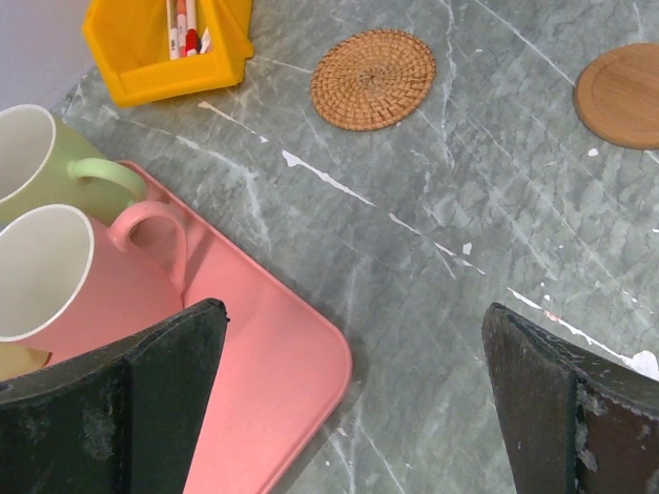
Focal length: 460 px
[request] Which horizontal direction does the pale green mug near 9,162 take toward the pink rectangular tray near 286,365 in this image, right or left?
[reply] right
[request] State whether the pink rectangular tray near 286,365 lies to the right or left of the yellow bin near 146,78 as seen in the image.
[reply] right
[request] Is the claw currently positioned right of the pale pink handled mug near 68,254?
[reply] yep
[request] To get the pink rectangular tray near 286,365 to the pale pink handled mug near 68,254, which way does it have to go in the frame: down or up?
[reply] up
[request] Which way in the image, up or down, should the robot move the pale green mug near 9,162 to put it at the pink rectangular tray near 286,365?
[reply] down
